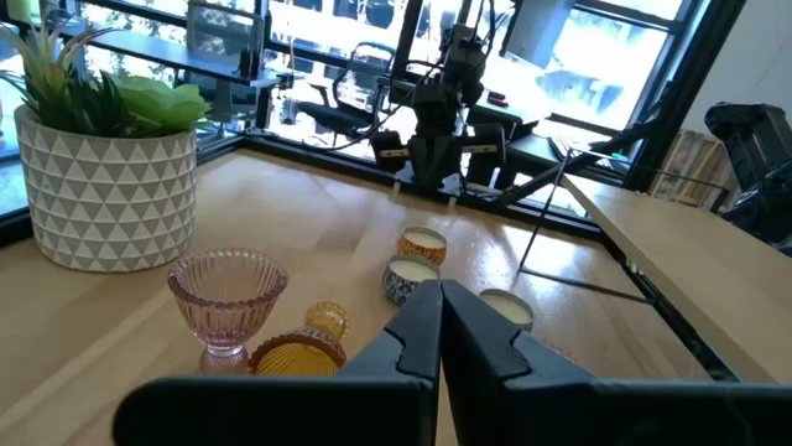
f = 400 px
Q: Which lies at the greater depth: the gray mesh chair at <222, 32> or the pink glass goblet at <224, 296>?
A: the gray mesh chair
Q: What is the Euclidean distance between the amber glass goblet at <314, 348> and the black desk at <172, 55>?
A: 95.9 inches
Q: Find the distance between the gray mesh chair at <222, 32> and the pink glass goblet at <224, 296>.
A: 104.1 inches
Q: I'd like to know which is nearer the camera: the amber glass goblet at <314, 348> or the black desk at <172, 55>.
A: the amber glass goblet
